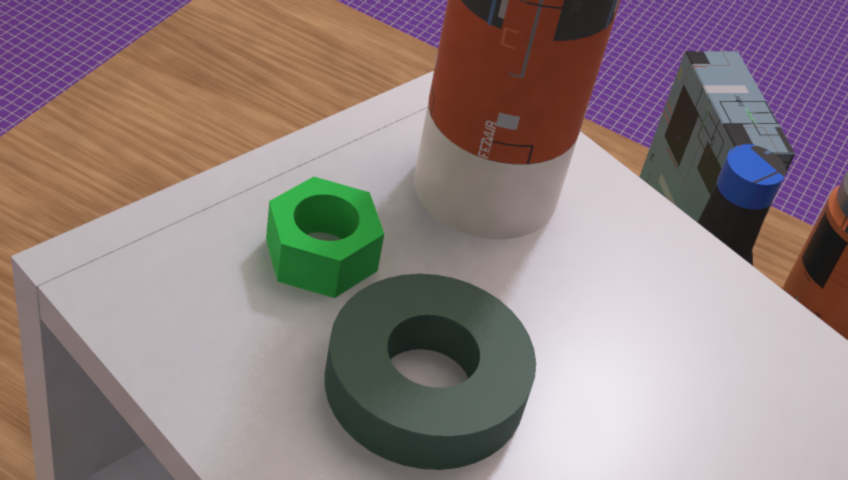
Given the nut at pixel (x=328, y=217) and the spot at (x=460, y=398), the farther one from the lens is the nut at pixel (x=328, y=217).
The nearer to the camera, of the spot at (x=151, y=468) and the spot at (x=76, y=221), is the spot at (x=151, y=468).
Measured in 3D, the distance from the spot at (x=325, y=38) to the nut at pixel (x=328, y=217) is 58.2 centimeters.
